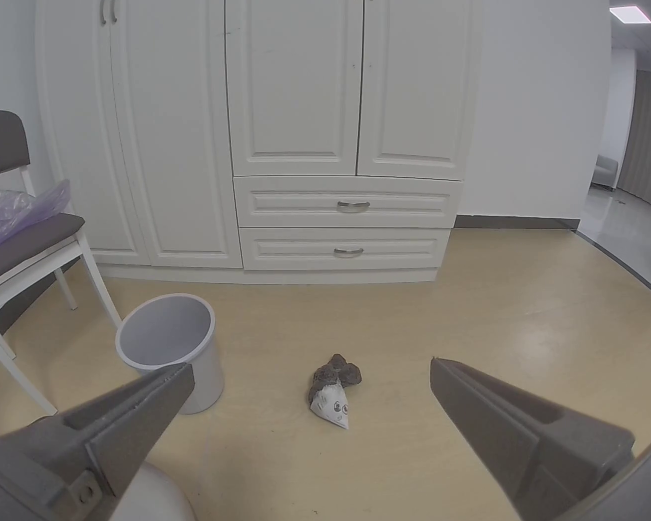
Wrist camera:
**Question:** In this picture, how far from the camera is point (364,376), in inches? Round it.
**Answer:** It's about 28 in away.

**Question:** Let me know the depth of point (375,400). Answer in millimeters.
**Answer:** Around 642 mm.

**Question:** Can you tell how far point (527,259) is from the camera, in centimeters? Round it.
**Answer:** Point (527,259) sits about 129 cm away.

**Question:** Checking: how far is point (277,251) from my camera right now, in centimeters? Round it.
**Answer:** Maybe 94 cm.

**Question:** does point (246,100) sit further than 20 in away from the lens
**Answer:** Yes

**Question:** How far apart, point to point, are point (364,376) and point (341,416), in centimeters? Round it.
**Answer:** I get 16 cm.

